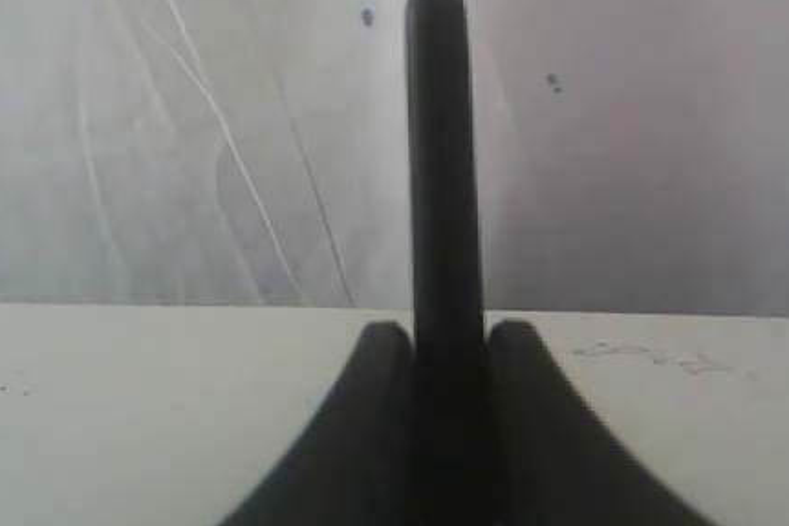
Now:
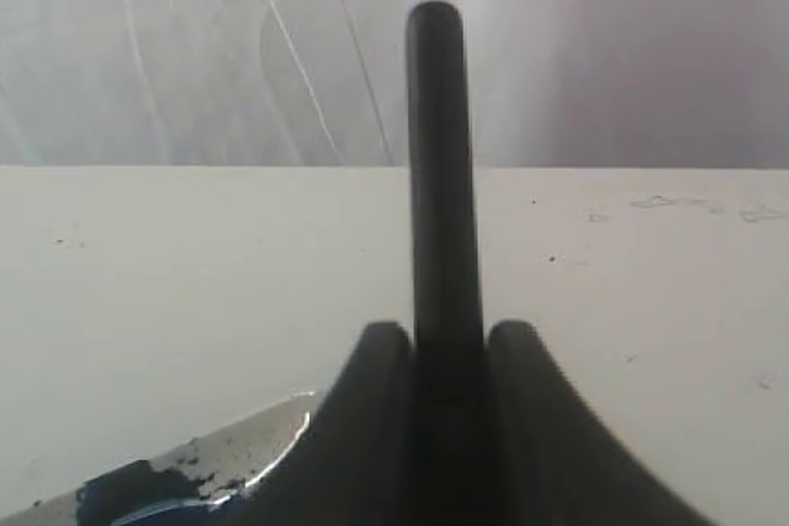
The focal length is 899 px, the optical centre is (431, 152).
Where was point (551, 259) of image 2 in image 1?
hidden
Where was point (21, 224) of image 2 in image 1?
out of view
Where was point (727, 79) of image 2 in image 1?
[672, 217]
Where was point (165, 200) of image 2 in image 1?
[113, 341]
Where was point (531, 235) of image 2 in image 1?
hidden
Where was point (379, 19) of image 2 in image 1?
[333, 153]
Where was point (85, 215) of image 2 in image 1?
[30, 357]
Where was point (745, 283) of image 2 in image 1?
[688, 441]
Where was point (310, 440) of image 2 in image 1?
on the gripper
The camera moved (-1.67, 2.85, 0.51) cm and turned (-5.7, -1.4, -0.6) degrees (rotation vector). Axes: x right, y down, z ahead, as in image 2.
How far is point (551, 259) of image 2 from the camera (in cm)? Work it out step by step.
Same point in image 1: hidden, so can't triangulate
Depth ≈ 42.4 cm
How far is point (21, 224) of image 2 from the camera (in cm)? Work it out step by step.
Same point in image 1: out of view, so can't triangulate
Depth ≈ 59.5 cm
